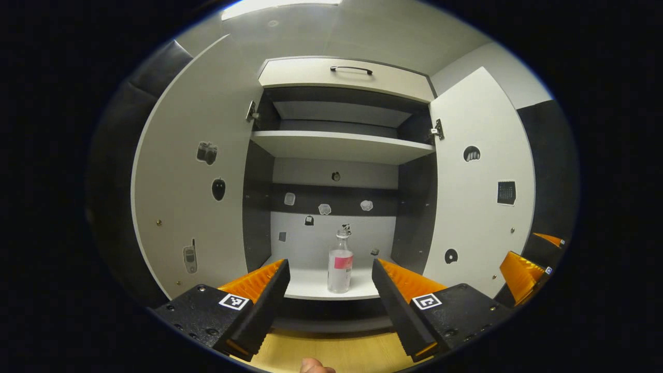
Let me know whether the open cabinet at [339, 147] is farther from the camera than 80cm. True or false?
false
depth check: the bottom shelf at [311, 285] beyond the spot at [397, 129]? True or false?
false
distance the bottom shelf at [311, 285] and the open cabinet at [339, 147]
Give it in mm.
approximately 437mm
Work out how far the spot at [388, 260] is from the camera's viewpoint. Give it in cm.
approximately 57.4cm
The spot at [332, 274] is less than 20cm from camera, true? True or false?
false
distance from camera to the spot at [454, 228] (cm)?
approximately 26.6cm
